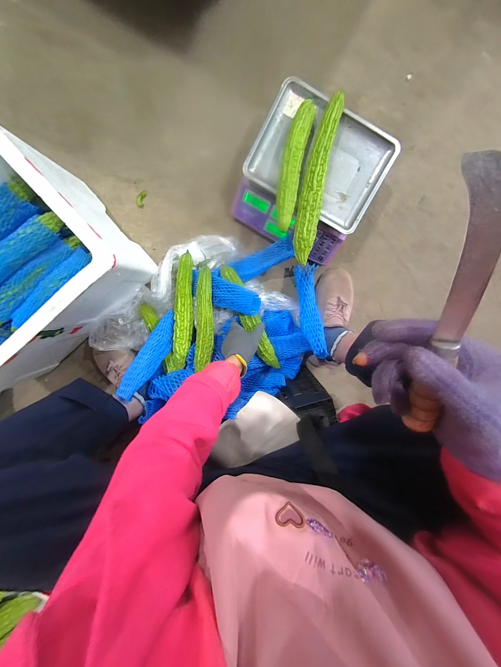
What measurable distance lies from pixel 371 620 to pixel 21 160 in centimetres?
67.3

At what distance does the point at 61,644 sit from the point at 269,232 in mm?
637

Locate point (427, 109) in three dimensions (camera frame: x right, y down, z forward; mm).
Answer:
(413, -524, 549)

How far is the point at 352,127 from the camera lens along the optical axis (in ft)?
1.565

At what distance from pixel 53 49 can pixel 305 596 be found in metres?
1.060

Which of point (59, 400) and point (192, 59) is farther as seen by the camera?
point (192, 59)

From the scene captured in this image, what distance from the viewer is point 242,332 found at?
0.519m

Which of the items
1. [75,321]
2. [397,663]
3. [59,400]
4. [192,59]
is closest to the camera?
[397,663]

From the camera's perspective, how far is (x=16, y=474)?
0.304m

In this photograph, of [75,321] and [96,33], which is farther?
[96,33]

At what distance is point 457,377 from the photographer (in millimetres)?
157

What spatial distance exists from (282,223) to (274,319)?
22.2 centimetres

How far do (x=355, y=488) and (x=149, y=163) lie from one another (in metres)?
0.807

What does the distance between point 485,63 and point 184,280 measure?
0.846 metres

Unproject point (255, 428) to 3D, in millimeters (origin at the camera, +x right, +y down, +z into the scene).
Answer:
(10, 187, 465)

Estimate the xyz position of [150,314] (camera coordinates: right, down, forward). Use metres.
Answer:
(-0.261, -0.051, 0.615)

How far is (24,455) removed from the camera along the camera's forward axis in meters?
0.327

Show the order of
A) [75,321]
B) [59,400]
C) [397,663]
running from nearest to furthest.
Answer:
[397,663], [59,400], [75,321]

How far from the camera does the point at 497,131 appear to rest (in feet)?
1.850

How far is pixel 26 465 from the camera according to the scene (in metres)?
0.318

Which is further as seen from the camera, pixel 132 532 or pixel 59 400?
pixel 59 400

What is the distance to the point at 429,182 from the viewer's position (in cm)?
57.4

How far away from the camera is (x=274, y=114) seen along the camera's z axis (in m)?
0.473
